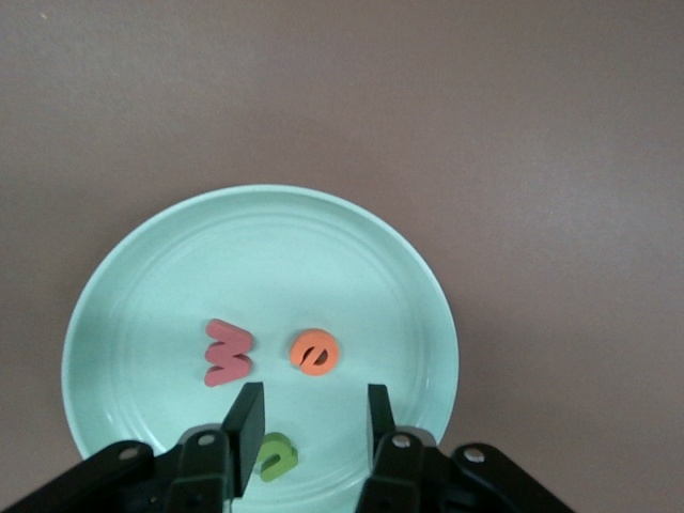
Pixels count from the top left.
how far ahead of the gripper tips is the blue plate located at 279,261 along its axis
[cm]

6.4cm ahead.

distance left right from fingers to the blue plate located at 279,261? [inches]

It's 0.9in left.

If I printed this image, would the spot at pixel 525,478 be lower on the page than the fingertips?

Yes.

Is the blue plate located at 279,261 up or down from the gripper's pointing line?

You'd move up.

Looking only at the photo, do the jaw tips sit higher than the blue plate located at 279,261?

No.

